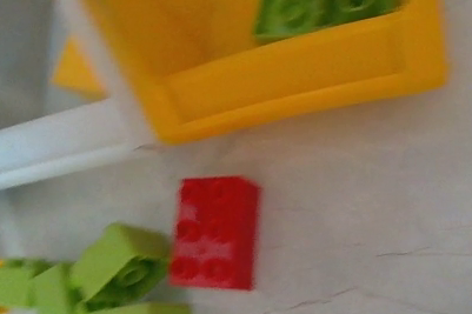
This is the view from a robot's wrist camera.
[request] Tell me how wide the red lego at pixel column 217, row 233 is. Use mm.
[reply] 36 millimetres.
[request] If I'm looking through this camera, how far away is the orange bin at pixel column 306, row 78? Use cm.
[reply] 16.9 centimetres.
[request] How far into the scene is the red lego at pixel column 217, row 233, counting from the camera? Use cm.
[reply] 19.2 centimetres.
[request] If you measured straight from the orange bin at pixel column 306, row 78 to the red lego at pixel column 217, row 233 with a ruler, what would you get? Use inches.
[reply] 2.8 inches.
